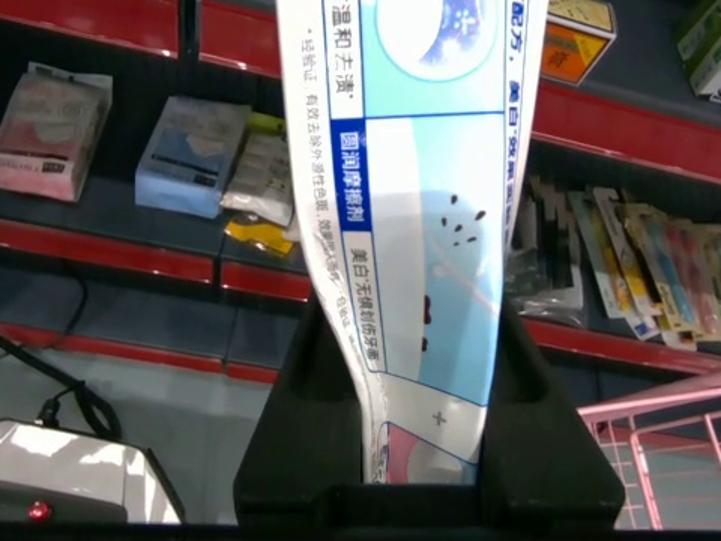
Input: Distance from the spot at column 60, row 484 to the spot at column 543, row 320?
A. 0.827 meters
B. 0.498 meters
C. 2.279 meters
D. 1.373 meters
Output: A. 0.827 meters
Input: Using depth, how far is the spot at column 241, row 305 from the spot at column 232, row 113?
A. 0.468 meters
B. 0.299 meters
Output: A. 0.468 meters
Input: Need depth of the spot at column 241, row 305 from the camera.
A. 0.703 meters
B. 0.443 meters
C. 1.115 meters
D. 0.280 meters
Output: C. 1.115 meters
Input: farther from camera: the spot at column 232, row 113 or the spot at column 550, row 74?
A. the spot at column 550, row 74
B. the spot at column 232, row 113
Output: B. the spot at column 232, row 113
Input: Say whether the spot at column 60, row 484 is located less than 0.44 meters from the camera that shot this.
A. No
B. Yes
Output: A. No
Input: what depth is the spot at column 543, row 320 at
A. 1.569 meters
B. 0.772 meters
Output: B. 0.772 meters
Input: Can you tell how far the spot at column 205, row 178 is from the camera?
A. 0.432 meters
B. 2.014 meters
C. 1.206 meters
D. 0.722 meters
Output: D. 0.722 meters
